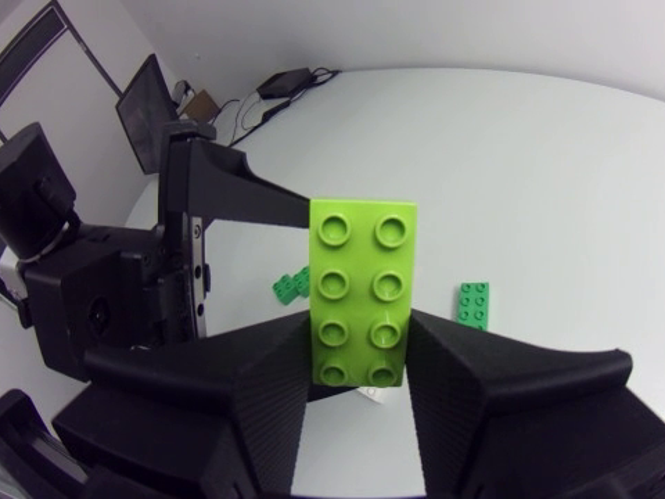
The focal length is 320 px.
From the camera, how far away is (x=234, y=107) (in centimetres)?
131.8

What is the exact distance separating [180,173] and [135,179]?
2.618 m

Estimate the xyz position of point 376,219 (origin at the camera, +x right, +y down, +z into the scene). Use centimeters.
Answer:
(1.3, -0.9, 9.2)

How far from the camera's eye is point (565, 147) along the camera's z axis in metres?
0.359

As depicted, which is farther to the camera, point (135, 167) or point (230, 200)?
point (135, 167)

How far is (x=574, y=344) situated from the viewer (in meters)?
0.233

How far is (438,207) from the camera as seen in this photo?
420mm

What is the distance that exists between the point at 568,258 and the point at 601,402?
33.3 centimetres

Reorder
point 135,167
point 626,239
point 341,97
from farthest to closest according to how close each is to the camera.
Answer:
point 135,167 > point 341,97 > point 626,239

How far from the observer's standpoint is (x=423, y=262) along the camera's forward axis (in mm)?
382

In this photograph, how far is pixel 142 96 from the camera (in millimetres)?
839

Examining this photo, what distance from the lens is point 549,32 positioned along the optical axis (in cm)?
39.4

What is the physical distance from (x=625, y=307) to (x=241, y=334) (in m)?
0.354

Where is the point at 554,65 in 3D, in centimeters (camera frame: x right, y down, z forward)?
(45.0, -37.8, 44.7)

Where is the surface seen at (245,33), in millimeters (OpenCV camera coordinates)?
(-391, -896, 1072)

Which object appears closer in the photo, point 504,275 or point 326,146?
point 504,275

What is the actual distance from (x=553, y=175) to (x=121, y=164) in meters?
2.697

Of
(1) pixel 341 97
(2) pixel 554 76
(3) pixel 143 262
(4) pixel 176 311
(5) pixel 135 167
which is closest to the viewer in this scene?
(3) pixel 143 262

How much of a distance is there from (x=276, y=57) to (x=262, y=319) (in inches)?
43.03

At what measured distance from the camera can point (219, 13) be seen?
3.390 feet

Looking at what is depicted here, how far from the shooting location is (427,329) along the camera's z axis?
0.078 meters

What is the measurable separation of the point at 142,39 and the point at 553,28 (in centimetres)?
270.3

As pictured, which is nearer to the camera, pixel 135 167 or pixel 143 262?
pixel 143 262
